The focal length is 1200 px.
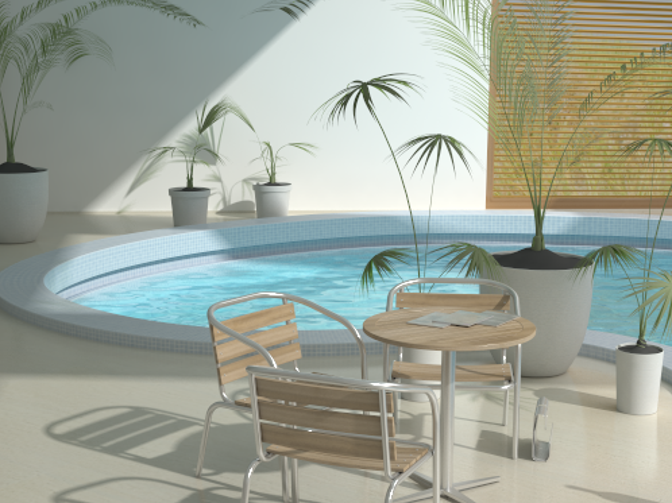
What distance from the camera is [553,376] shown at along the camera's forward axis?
22.0 ft

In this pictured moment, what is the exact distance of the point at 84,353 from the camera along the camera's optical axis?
7.23 m

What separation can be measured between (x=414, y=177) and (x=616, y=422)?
25.5 feet

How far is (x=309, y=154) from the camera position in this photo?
43.5 feet

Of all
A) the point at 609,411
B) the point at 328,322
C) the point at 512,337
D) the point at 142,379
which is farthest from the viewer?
the point at 328,322

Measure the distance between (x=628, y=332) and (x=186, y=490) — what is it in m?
4.79

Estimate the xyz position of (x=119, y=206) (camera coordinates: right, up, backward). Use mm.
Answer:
(-2289, 473, -13121)

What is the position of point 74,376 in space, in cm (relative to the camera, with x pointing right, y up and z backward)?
(-141, -69, -674)

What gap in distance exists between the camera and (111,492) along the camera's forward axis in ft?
16.4

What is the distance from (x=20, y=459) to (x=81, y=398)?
3.03 feet

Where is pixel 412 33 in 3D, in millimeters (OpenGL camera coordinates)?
(842, 2403, -13170)

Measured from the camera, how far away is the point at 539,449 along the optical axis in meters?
5.45

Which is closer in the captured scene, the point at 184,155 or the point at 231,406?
the point at 231,406

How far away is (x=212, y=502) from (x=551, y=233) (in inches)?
334

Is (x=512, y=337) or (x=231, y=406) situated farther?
(x=231, y=406)

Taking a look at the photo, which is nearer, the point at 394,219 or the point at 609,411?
the point at 609,411

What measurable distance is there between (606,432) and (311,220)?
6814mm

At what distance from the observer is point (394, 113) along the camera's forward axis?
13.3 meters

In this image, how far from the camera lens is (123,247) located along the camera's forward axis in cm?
1063

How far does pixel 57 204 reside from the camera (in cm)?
1304

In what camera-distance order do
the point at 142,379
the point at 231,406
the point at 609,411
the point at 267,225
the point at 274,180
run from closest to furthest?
the point at 231,406 < the point at 609,411 < the point at 142,379 < the point at 267,225 < the point at 274,180

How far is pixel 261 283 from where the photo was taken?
10671 millimetres

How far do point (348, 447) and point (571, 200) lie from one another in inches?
401
